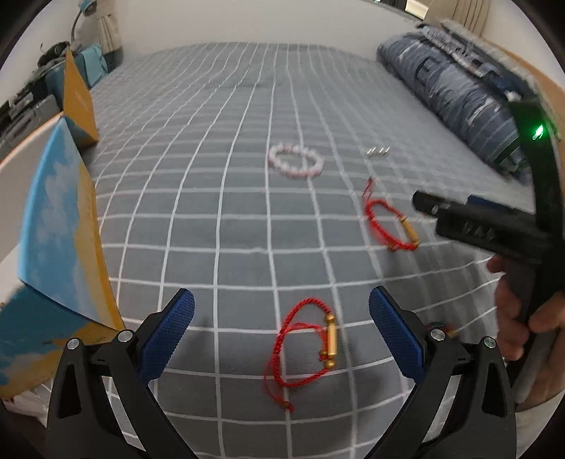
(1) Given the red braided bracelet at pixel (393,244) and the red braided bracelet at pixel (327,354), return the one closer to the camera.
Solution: The red braided bracelet at pixel (327,354).
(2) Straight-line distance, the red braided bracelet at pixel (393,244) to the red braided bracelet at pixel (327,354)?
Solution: 137 millimetres.
